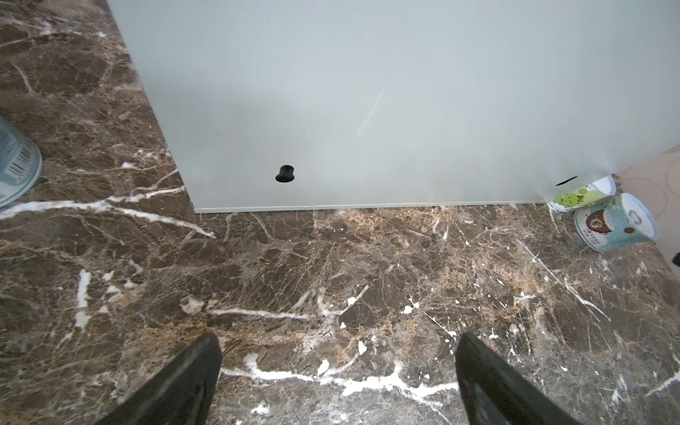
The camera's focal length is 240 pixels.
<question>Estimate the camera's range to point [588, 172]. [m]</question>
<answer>0.311 m</answer>
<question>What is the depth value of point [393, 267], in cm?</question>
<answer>26.4 cm</answer>
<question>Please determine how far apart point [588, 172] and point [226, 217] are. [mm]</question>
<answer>447 mm</answer>
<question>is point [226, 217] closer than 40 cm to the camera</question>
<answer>yes</answer>
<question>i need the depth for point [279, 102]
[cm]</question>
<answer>12.7 cm</answer>
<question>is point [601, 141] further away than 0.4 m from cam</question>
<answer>no</answer>
